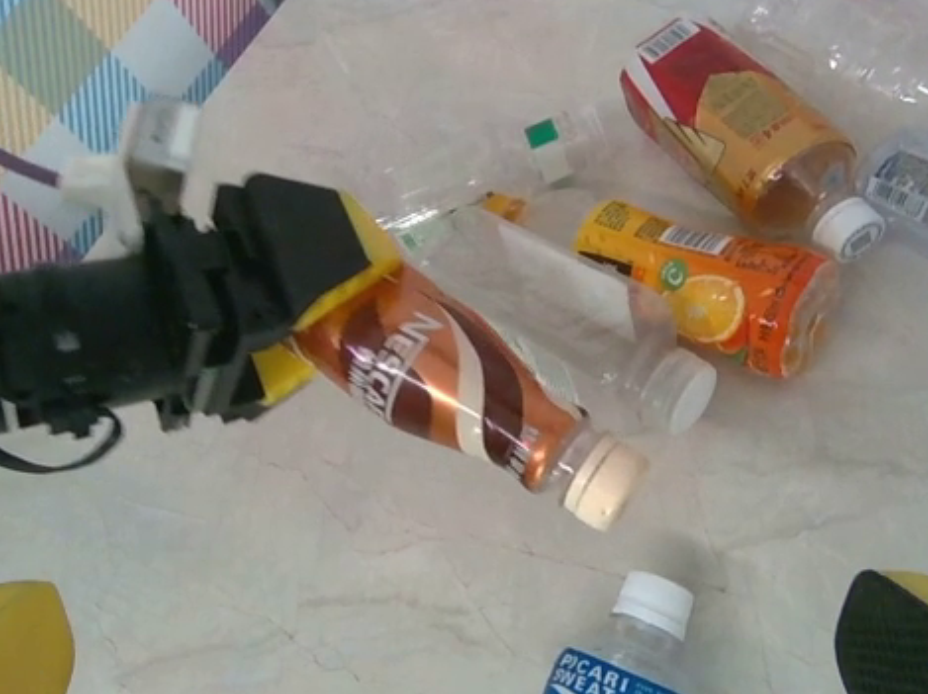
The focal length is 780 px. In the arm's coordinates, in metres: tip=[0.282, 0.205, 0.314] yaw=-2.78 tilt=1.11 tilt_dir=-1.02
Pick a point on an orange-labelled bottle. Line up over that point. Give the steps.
Orange-labelled bottle: at (709, 283)
Spot straight below the gripper: below the picture
Gap right in the picture ≈ 0.044 m
Gap up in the picture ≈ 0.211 m
Picture right, in the arm's axes = (cos(yaw), sin(yaw)) = (cos(-2.78), sin(-2.78)) = (-0.935, -0.354)
Picture up, in the arm's axes = (-sin(yaw), cos(yaw)) = (0.354, -0.935)
Move = gap right * picture right + gap up * picture up = 0.044 * (-0.935, -0.354) + 0.211 * (0.354, -0.935) = (0.034, -0.213) m
Target = tip + move = (0.282, 0.205) + (0.034, -0.213) = (0.316, -0.008) m
Distance to move = sqrt(0.034^2 + (-0.213)^2) = 0.216 m
Lined up before the move (within 0.02 m)? 0.216 >= 0.02, so no
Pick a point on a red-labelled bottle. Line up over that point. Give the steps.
Red-labelled bottle: at (739, 125)
Spot straight below the gripper: below the picture
Gap right in the picture ≈ 0.079 m
Gap up in the picture ≈ 0.304 m
Picture right, in the arm's axes = (cos(yaw), sin(yaw)) = (cos(-2.78), sin(-2.78)) = (-0.935, -0.354)
Picture up, in the arm's axes = (-sin(yaw), cos(yaw)) = (0.354, -0.935)
Move = gap right * picture right + gap up * picture up = 0.079 * (-0.935, -0.354) + 0.304 * (0.354, -0.935) = (0.034, -0.312) m
Target = tip + move = (0.282, 0.205) + (0.034, -0.312) = (0.316, -0.107) m
Distance to move = sqrt(0.034^2 + (-0.312)^2) = 0.314 m
Lined up before the move (within 0.02 m)? 0.314 >= 0.02, so no
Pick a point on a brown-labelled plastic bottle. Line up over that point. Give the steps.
Brown-labelled plastic bottle: at (456, 372)
Spot straight below the gripper: below the picture
Gap right in the picture ≈ -0.052 m
Gap up in the picture ≈ 0.126 m
Picture right, in the arm's axes = (cos(yaw), sin(yaw)) = (cos(-2.78), sin(-2.78)) = (-0.935, -0.354)
Picture up, in the arm's axes = (-sin(yaw), cos(yaw)) = (0.354, -0.935)
Move = gap right * picture right + gap up * picture up = -0.052 * (-0.935, -0.354) + 0.126 * (0.354, -0.935) = (0.093, -0.099) m
Target = tip + move = (0.282, 0.205) + (0.093, -0.099) = (0.375, 0.106) m
Distance to move = sqrt(0.093^2 + (-0.099)^2) = 0.136 m
Lined up before the move (within 0.02 m)? 0.136 >= 0.02, so no
